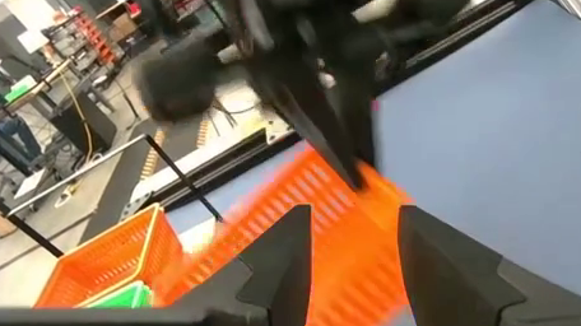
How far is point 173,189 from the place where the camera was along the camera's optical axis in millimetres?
716

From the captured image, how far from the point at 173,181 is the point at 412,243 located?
685 millimetres

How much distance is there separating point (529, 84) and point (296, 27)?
36.5 cm

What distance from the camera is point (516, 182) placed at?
0.37m

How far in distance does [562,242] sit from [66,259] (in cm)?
51.3

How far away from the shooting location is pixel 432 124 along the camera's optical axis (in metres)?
0.49

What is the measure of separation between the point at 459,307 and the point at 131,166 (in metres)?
3.45

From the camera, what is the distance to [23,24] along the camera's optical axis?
407.5 centimetres

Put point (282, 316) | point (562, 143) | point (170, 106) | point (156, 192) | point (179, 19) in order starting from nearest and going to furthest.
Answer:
point (282, 316)
point (170, 106)
point (562, 143)
point (156, 192)
point (179, 19)

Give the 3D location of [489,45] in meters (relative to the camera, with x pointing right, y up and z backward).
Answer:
(0.276, 0.163, -0.546)

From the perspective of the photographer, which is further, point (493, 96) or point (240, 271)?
point (493, 96)

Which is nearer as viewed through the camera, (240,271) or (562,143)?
(240,271)

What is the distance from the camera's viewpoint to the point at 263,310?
2.25 inches

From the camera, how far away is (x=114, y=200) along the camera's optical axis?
2963 millimetres

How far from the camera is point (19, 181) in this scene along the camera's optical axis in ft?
12.84

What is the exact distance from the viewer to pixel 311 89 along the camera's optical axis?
8.13 inches

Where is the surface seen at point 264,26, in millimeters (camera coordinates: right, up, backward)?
(-13, 67, -202)

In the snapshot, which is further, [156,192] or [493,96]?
[156,192]

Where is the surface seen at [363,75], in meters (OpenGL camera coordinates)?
(0.038, 0.045, -0.211)

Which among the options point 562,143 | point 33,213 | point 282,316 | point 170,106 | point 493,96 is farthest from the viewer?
point 33,213

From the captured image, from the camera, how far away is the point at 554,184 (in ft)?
1.14

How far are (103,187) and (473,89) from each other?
10.551 ft

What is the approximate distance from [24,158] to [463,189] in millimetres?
4301
